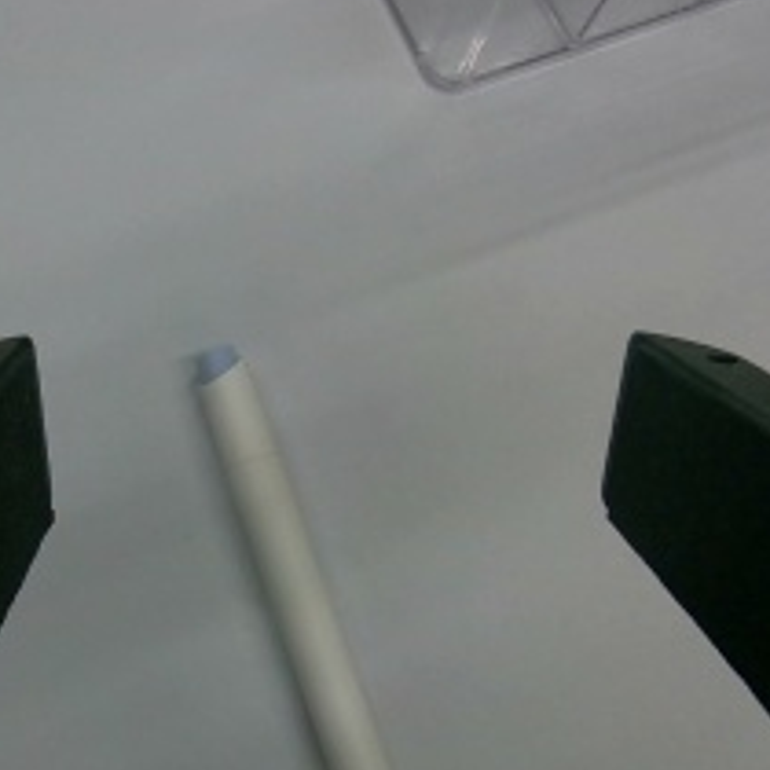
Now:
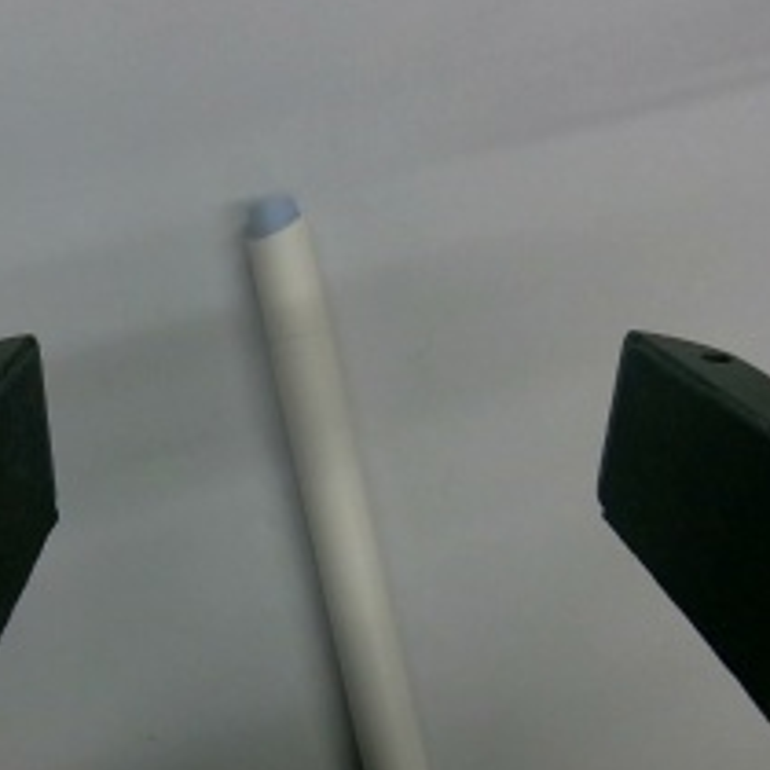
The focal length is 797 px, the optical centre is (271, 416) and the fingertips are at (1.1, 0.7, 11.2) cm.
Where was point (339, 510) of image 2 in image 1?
[304, 608]
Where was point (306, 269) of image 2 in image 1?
[250, 402]
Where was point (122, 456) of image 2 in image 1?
[103, 588]
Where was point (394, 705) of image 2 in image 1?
out of view
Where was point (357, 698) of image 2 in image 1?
out of view
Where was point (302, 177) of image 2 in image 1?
[241, 329]
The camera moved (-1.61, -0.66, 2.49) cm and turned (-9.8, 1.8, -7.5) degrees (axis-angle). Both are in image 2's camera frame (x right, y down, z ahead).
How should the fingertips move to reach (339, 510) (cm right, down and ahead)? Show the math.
Match in image 1: (304, 608)
Lens distortion: small
Corrected for the turn = (304, 608) rotated by (9.8, -1.8, 7.5) degrees = (263, 469)
Parallax in x = 263 − 339 = -76 px
Pixels from centre = 263 − 271 = -8 px
Depth = (focal length × move right − pixels from centre × move ahead) ÷ parallax = (797 × (-1.61) − (-8) × 2.49) ÷ (-76) = (-1283.17 − (-19.92)) ÷ (-76) = -1263.25 ÷ (-76) = 16.6 cm
Right of the camera = (x − centre x) × depth ÷ focal length = (339 − 271) × 16.6 ÷ 797 = 1.4 cm
Down from the camera = (y − centre y) × depth ÷ focal length = (510 − 416) × 16.6 ÷ 797 = 2.0 cm
From the fingertips = (right, down, depth) − fingertips = (1.4, 2.0, 16.6) − (1.1, 0.7, 11.2) = (0.3, 1.3, 5.4) cm
Would closing now pinch that exact spot? no
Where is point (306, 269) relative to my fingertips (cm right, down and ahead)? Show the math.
Match in image 1: (250, 402)
Lens distortion: small
Corrected for the turn = (250, 402) rotated by (9.8, -1.8, 7.5) degrees = (235, 260)
Parallax in x = 235 − 306 = -71 px
Pixels from centre = 235 − 271 = -36 px
Depth = (focal length × move right − pixels from centre × move ahead) ÷ parallax = (797 × (-1.61) − (-36) × 2.49) ÷ (-71) = (-1283.17 − (-89.64)) ÷ (-71) = -1193.53 ÷ (-71) = 16.8 cm
Right of the camera = (x − centre x) × depth ÷ focal length = (306 − 271) × 16.8 ÷ 797 = 0.7 cm
Down from the camera = (y − centre y) × depth ÷ focal length = (269 − 416) × 16.8 ÷ 797 = -3.1 cm
From the fingertips = (right, down, depth) − fingertips = (0.7, -3.1, 16.8) − (1.1, 0.7, 11.2) = (-0.4, -3.8, 5.6) cm
Would closing now pinch that exact spot? no
